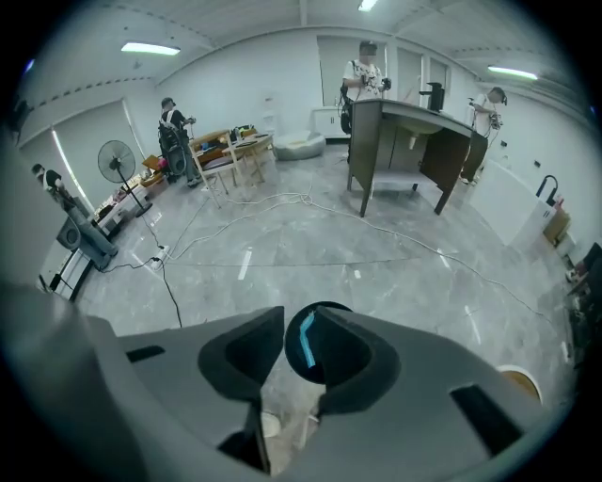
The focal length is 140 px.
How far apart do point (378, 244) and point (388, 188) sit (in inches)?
31.30

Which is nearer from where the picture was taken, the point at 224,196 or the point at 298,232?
the point at 298,232

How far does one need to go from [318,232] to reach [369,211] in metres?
0.458

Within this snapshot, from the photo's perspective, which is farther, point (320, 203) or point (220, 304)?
point (320, 203)

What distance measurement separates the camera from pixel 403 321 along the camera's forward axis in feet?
1.606

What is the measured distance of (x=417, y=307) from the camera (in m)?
0.514

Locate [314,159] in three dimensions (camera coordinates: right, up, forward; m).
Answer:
(0.227, 1.229, 2.014)

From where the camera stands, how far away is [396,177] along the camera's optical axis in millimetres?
953

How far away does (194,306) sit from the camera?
0.634 m

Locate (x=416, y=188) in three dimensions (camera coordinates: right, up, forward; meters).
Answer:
(1.201, 0.520, 1.175)

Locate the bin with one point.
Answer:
[309, 372]

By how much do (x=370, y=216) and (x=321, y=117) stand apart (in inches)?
101.00

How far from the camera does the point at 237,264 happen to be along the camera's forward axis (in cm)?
81.3

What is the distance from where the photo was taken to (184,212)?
54.93 inches

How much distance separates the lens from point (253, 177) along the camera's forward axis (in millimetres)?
1761

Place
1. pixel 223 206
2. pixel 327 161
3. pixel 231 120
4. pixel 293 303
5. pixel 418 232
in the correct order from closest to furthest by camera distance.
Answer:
pixel 293 303 < pixel 418 232 < pixel 223 206 < pixel 327 161 < pixel 231 120

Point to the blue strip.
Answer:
(306, 340)

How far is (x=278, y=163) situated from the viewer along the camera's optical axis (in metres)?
2.054

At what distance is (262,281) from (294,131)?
3.320m
